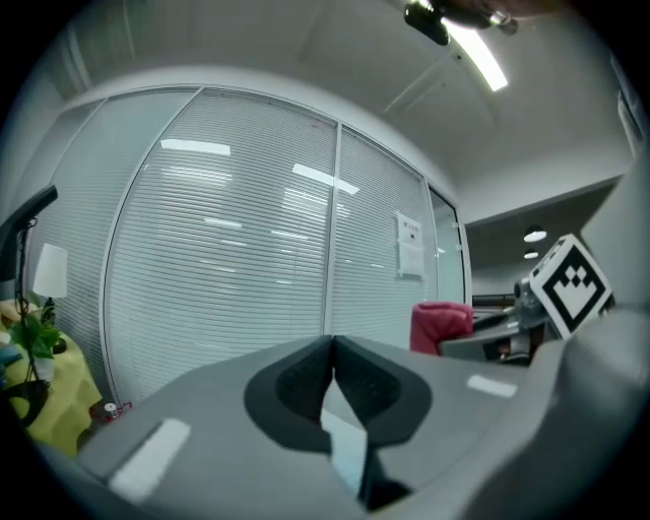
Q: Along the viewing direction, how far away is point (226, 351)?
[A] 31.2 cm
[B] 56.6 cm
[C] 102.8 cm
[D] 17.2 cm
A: [B] 56.6 cm
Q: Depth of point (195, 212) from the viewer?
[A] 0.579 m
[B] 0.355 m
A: [A] 0.579 m
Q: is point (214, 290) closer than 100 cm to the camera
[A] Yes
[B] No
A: [A] Yes
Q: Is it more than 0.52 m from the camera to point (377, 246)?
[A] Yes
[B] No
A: [A] Yes
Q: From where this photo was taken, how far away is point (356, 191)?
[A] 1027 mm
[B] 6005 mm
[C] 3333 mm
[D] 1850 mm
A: [A] 1027 mm
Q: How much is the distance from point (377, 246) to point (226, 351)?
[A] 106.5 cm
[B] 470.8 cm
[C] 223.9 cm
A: [A] 106.5 cm
